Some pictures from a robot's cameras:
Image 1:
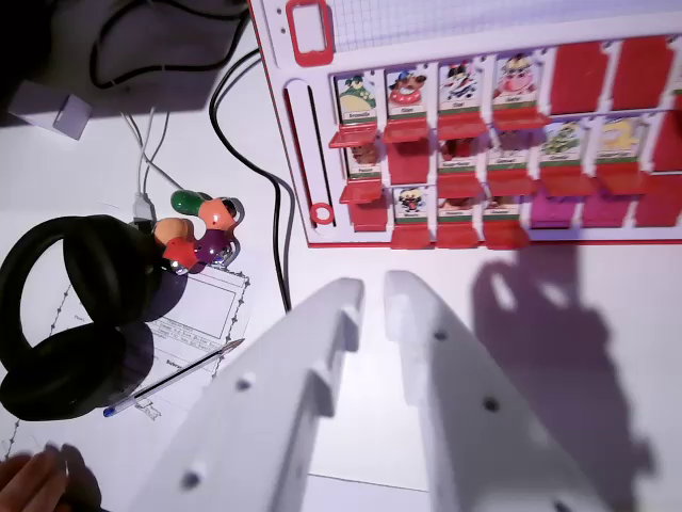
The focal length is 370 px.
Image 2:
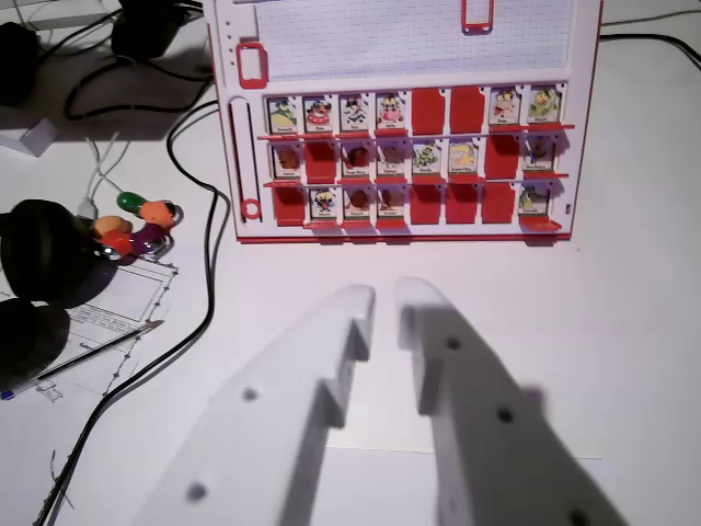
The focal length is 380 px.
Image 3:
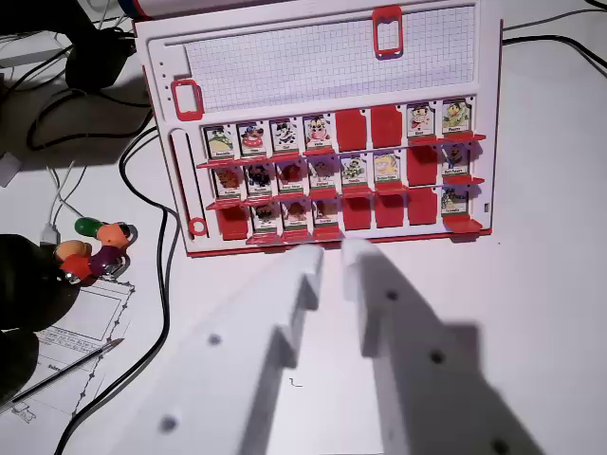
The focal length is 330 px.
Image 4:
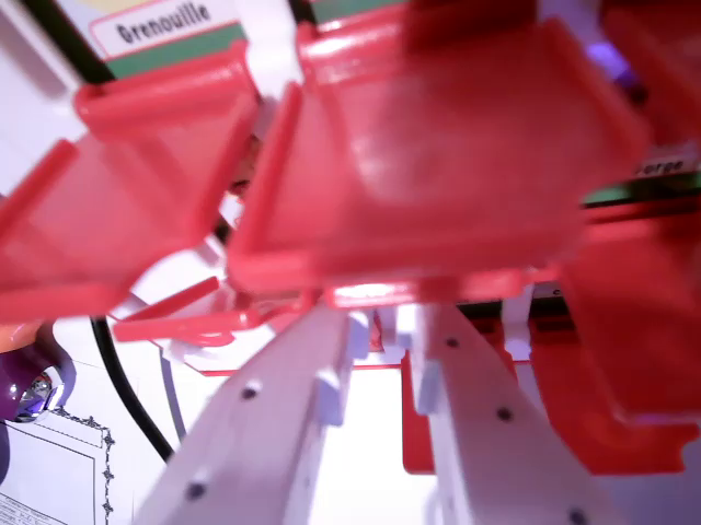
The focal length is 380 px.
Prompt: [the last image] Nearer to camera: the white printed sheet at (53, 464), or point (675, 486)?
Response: Point (675, 486).

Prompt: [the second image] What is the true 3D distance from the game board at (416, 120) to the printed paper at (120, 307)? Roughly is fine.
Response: It's about 316 mm.

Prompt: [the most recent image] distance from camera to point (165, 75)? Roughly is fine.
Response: The camera is 49 mm from point (165, 75).

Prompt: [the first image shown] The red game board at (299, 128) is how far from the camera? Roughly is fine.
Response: Looks like 249 mm.

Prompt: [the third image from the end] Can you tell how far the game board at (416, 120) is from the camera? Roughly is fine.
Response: Roughly 322 mm.

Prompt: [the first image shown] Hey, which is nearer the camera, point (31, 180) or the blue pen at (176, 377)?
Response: The blue pen at (176, 377) is nearer.

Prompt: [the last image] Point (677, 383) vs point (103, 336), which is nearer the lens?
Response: Point (677, 383), by the look of it.

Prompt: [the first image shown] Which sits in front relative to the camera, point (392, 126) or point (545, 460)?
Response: Looks like point (545, 460).

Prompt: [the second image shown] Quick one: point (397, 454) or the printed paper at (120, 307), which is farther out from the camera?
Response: the printed paper at (120, 307)

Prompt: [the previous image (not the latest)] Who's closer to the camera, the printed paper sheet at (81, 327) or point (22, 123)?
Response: Going with the printed paper sheet at (81, 327).

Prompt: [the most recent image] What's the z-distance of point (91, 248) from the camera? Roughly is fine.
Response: Roughly 33 mm.

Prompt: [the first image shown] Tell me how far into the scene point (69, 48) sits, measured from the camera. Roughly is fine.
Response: Approximately 436 mm.

